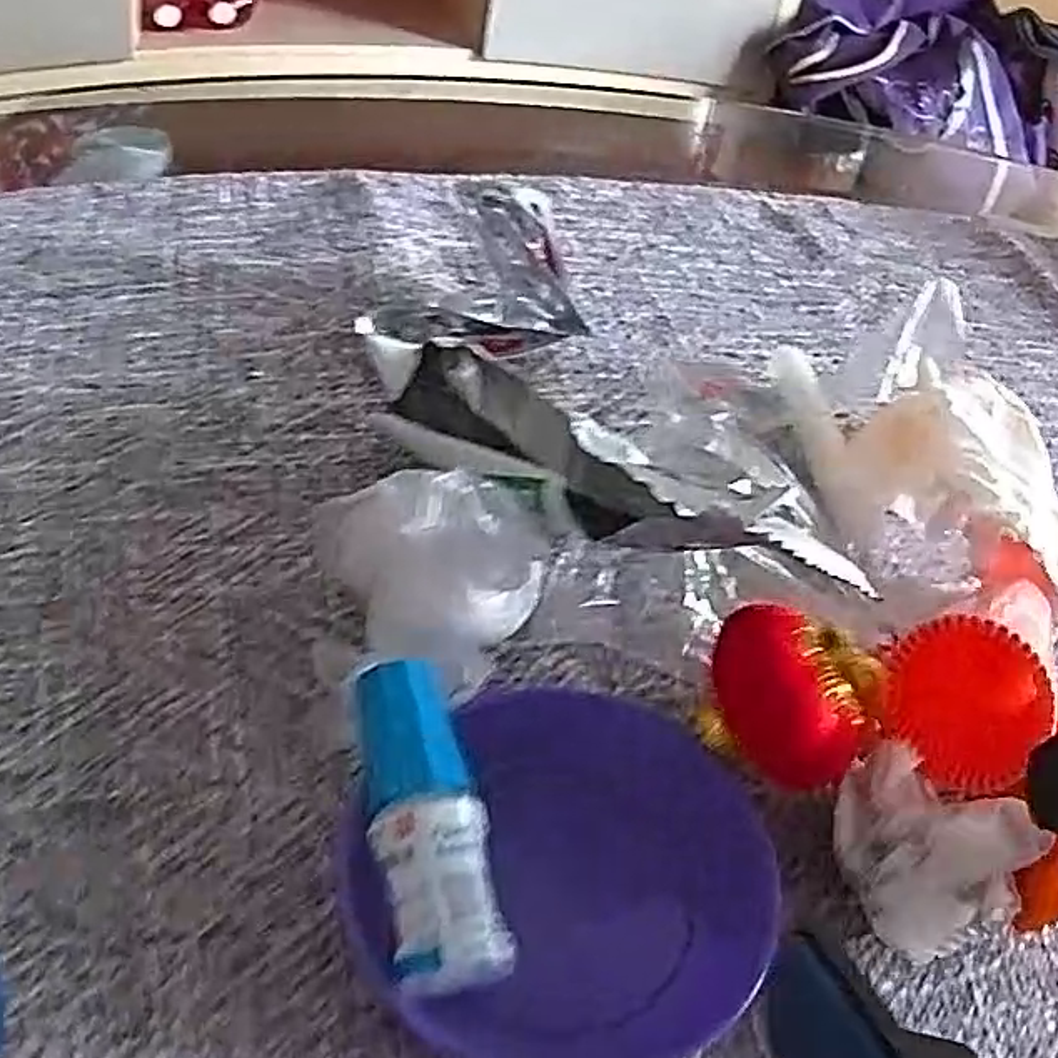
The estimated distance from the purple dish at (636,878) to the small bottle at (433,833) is 0.045 m.
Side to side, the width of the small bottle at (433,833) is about 0.020 m.
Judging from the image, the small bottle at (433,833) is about 0.057 m long.
